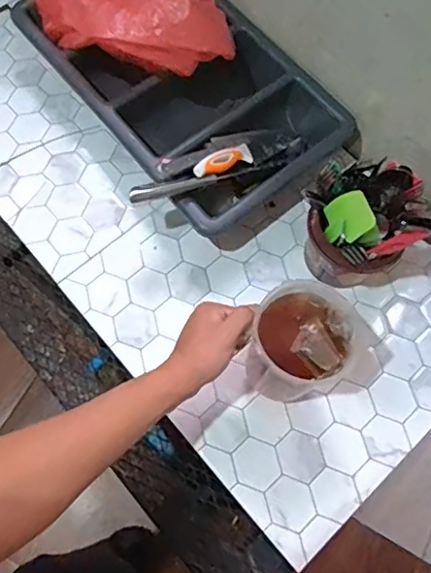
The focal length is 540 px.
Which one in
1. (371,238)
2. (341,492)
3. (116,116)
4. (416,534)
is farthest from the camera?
(416,534)

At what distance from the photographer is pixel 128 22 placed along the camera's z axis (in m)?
0.694

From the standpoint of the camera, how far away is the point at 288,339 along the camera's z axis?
1.989 ft

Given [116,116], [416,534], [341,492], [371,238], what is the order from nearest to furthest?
[371,238] → [341,492] → [116,116] → [416,534]

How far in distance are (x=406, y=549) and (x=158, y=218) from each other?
1.056 m

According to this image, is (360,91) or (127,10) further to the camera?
(360,91)

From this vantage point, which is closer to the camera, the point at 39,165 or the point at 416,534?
the point at 39,165

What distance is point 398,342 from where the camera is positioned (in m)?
0.798

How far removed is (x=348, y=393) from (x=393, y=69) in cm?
43.7

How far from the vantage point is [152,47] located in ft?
2.374

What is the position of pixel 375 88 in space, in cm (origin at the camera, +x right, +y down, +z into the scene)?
(22.2, -27.6, 74.9)

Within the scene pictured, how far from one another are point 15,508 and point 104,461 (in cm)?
9.3

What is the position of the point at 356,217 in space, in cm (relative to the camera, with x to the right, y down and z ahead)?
(15.8, -7.7, 61.0)

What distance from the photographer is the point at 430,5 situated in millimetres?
619

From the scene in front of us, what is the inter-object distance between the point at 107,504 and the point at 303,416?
81.9 cm

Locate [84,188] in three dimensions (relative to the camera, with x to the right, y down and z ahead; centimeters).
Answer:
(-20.3, -15.3, 83.0)

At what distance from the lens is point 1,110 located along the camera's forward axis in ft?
2.850

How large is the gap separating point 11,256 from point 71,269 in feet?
0.310

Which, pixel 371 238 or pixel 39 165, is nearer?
pixel 371 238

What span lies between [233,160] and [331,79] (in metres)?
0.196

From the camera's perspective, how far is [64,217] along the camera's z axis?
814 mm

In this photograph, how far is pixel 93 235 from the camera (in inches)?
32.07

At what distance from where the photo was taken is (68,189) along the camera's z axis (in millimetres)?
828
